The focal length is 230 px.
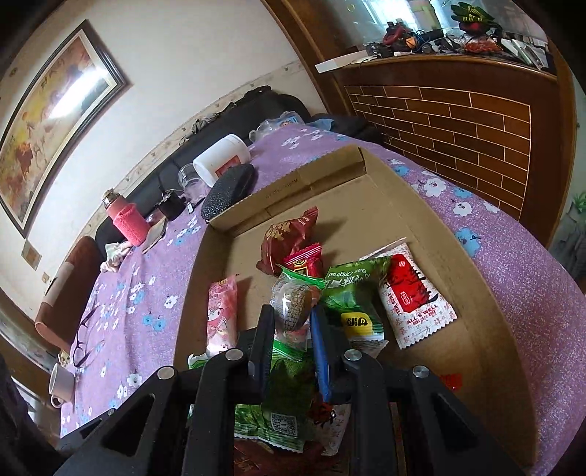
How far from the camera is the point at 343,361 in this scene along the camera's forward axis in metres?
0.074

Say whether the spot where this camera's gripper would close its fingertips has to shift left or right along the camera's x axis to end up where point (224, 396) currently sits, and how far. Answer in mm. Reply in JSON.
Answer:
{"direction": "left", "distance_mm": 21}

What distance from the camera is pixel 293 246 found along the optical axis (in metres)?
0.190

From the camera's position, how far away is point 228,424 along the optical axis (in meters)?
0.048

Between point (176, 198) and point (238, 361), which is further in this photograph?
point (176, 198)

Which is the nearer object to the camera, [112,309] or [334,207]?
[334,207]

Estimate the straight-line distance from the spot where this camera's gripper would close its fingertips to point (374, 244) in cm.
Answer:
9.3

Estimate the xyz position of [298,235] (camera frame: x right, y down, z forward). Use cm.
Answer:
(0.8, -1.4, 19.0)

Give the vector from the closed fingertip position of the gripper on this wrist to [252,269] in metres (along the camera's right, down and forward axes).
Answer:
(-0.039, -0.019, 0.100)

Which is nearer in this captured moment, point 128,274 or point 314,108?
point 128,274

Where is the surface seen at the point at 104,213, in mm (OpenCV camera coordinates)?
(-1565, -332, 1407)

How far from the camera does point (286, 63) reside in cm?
126.8

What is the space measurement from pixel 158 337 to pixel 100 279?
615mm

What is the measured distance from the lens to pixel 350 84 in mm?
885

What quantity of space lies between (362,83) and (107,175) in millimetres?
1857

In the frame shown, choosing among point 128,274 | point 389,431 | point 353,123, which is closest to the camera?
point 389,431

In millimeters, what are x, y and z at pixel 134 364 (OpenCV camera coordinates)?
(-207, 150, 222)

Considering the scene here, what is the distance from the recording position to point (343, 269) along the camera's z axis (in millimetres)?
139

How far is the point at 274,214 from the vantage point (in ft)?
0.881

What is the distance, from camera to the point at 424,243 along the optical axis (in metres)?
0.144

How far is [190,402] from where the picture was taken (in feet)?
0.204

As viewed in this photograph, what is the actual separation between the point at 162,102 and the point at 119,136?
420mm

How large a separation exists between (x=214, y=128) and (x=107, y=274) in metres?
1.135

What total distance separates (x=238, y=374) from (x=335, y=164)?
226 mm

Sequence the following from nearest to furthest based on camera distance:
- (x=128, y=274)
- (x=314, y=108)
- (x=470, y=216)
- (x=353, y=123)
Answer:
(x=470, y=216), (x=128, y=274), (x=353, y=123), (x=314, y=108)

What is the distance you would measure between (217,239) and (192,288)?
84 mm

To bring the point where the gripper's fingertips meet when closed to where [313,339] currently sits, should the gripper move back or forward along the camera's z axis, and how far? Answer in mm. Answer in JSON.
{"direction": "back", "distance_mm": 33}
